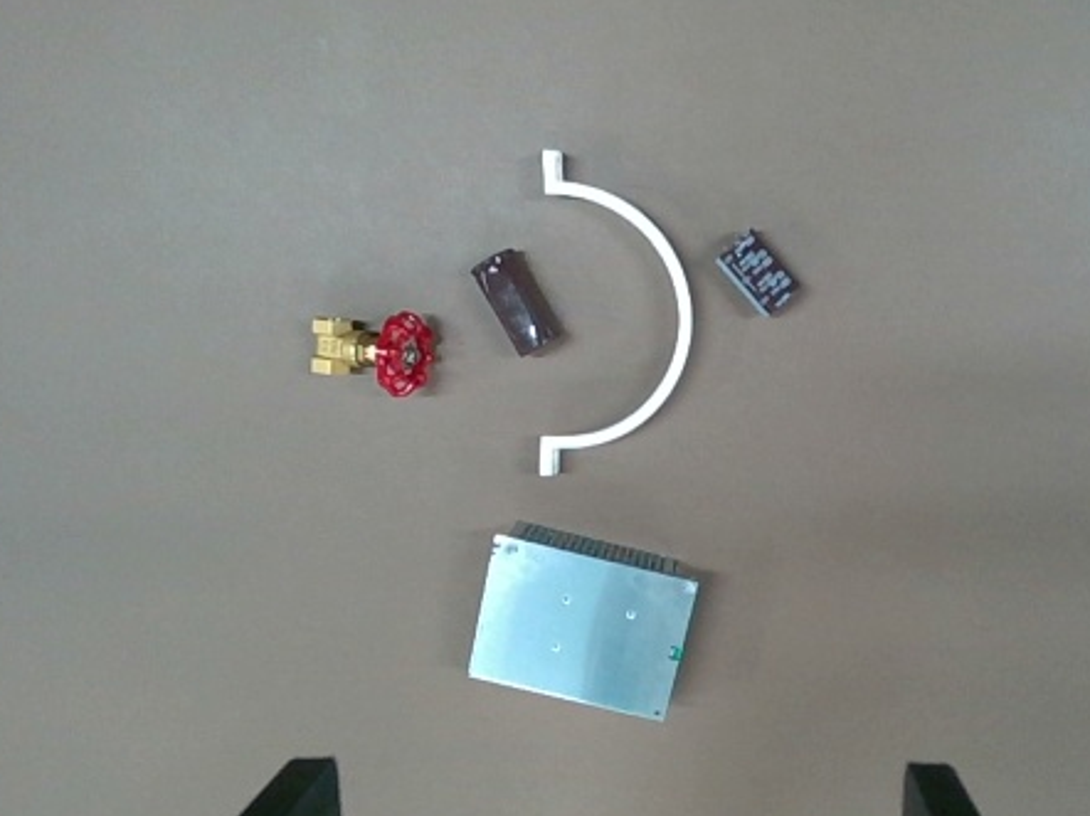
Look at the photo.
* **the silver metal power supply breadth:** 0.13 m
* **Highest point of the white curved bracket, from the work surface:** 0.02 m
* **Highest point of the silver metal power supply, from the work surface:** 0.04 m
